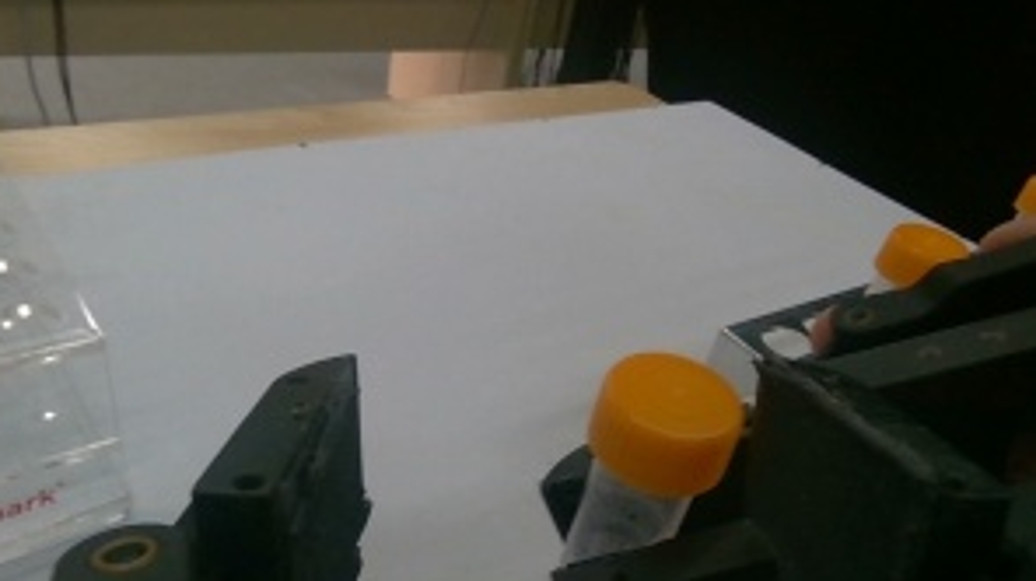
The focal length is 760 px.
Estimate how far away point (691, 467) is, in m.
0.110
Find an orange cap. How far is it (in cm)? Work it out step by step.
Position in the image: (666, 411)
Endpoints: (600, 398), (730, 450)
Apparent size = √((730 − 600)² + (450 − 398)²) = 140 px
Physical size ≈ 2.0 cm
Distance = focal length × physical size / apparent size = 760 × 2.0 / 140 = 10.9 cm
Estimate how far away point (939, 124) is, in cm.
104.5
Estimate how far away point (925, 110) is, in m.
1.057
